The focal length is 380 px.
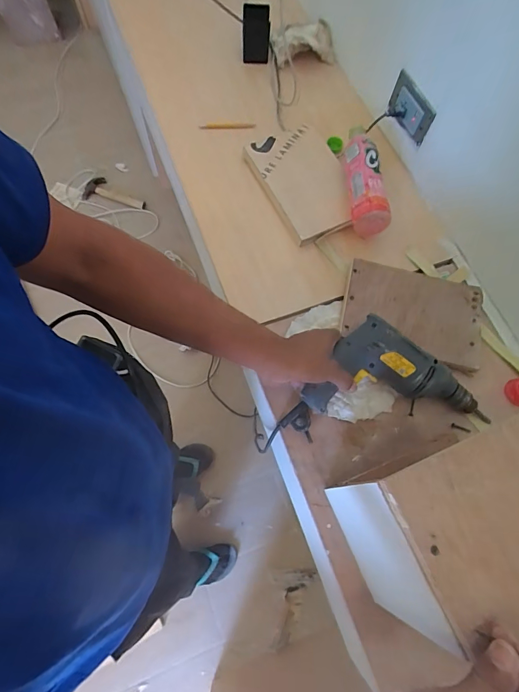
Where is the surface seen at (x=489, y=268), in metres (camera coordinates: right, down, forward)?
(0.543, -0.184, 0.903)

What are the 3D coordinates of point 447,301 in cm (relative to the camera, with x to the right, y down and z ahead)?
(31.2, -7.3, 63.3)

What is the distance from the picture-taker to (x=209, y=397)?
1.55m

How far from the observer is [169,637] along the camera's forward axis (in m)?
1.30

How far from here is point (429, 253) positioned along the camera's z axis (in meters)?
0.69

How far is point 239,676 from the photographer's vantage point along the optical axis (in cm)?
125.5

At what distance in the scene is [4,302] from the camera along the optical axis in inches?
8.71

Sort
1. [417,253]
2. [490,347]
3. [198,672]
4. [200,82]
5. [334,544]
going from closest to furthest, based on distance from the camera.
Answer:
1. [334,544]
2. [490,347]
3. [417,253]
4. [200,82]
5. [198,672]

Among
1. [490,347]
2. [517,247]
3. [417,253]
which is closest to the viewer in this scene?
[490,347]

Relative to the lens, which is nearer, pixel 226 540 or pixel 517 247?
pixel 517 247

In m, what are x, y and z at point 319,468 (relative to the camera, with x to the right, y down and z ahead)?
(0.088, 0.179, 0.560)

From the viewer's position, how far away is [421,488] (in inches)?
13.27

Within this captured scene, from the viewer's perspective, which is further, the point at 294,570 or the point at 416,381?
the point at 294,570

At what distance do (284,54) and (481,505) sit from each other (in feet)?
3.04

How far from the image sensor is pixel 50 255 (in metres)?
0.34

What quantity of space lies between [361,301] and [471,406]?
230 mm

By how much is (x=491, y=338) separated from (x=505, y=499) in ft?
1.19

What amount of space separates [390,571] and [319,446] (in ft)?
0.65

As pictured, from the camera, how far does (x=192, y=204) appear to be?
0.77 m

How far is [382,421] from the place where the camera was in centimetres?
58.3

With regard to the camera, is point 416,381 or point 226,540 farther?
point 226,540

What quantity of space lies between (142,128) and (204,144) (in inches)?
52.61

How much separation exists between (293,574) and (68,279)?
132.7 cm
